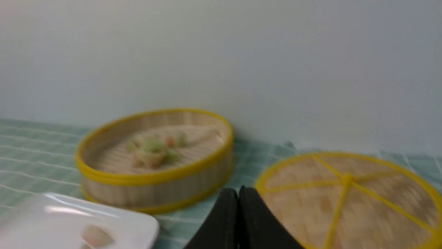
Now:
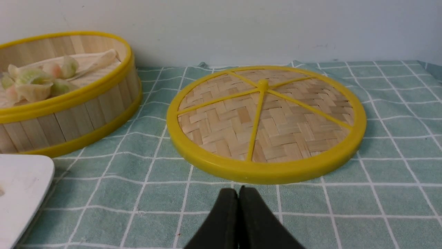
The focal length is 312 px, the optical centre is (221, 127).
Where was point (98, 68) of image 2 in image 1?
[200, 141]
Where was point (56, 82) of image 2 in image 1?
[169, 151]
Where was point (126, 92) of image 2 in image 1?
[221, 167]
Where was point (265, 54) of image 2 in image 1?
[350, 141]
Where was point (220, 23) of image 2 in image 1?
[308, 111]
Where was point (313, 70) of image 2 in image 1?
[399, 164]
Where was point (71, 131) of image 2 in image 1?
[175, 195]
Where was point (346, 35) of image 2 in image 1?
[437, 132]
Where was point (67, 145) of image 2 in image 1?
[170, 206]
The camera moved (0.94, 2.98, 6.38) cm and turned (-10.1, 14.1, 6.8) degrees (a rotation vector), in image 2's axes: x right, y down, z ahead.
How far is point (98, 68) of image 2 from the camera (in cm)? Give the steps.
Same point in image 1: (200, 141)
Lens distortion: small
Without the rotation = (200, 141) rotated by (10.1, -14.1, -6.8) degrees = (118, 92)
Disparity in y = 92 − 68 = 24 px
Pixels from centre = 92 − 127 = -35 px
Depth = (focal length × move down − pixels from centre × move ahead) ÷ disparity = (312 × 2.98 − (-35) × 6.38) ÷ 24 = (929.76 − (-223.3)) ÷ 24 = 1153.06 ÷ 24 = 48.0 cm
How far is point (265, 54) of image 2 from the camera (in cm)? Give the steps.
Same point in image 1: (350, 141)
Lens distortion: small
Without the rotation = (350, 141) rotated by (10.1, -14.1, -6.8) degrees = (265, 76)
Disparity in y = 76 − 54 = 22 px
Pixels from centre = 76 − 127 = -51 px
Depth = (focal length × move down − pixels from centre × move ahead) ÷ disparity = (312 × 2.98 − (-51) × 6.38) ÷ 22 = (929.76 − (-325.38)) ÷ 22 = 1255.14 ÷ 22 = 57.1 cm
